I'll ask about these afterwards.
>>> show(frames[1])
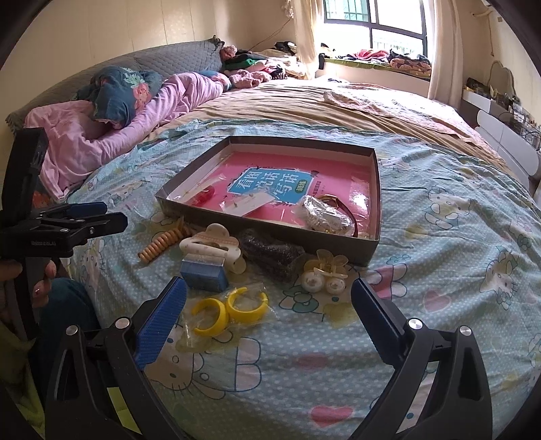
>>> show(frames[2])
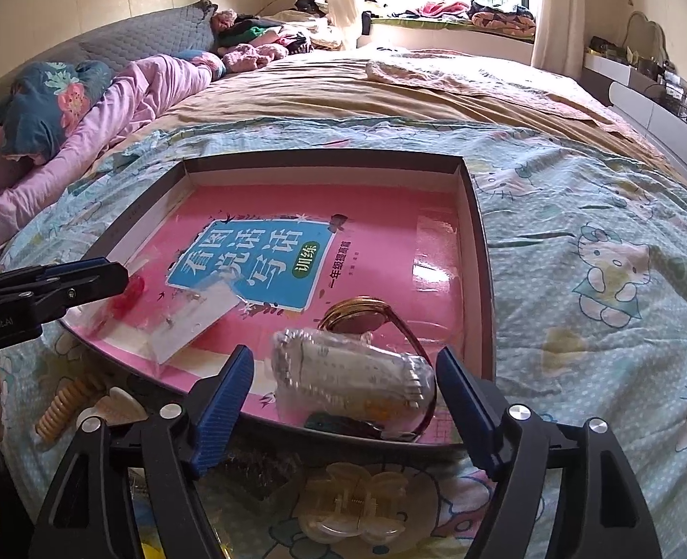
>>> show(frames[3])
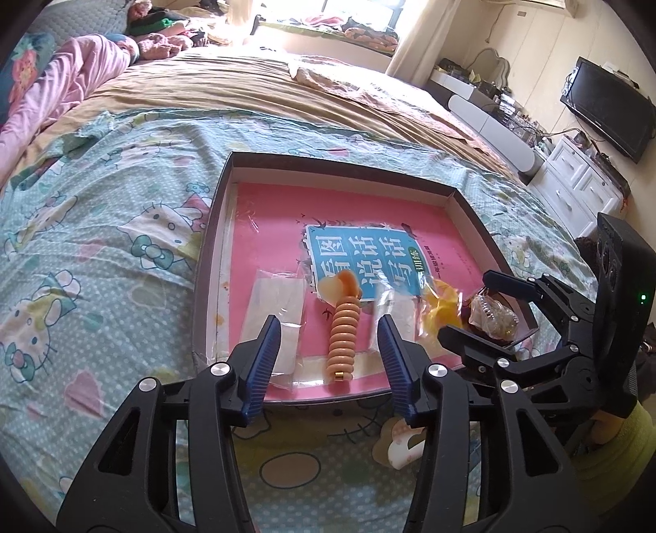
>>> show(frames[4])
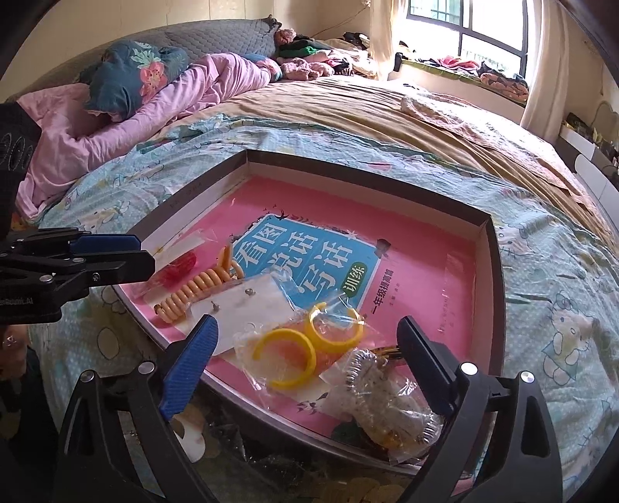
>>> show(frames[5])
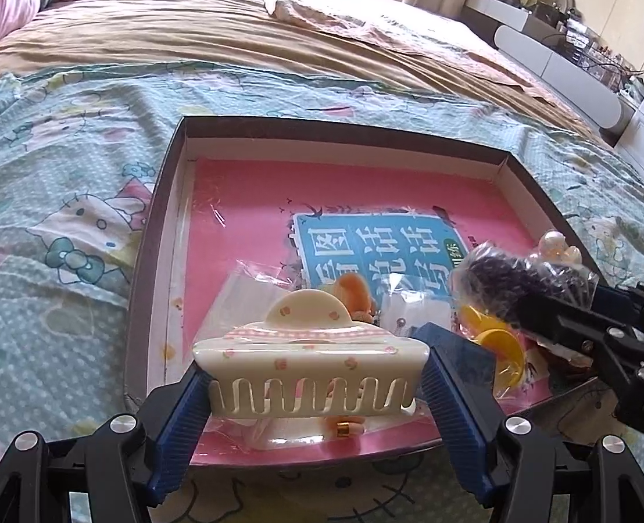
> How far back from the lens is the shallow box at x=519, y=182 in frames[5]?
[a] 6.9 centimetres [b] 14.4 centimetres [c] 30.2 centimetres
[c] 30.2 centimetres
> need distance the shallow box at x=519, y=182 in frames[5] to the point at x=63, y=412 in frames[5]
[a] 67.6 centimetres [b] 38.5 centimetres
[b] 38.5 centimetres
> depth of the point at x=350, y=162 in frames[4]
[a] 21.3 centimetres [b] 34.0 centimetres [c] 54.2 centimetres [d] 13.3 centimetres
[b] 34.0 centimetres
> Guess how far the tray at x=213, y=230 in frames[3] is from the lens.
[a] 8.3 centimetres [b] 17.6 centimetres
[b] 17.6 centimetres
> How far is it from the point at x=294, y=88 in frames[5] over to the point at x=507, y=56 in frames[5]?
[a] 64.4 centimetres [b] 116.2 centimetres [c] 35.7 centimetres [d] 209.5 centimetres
[d] 209.5 centimetres
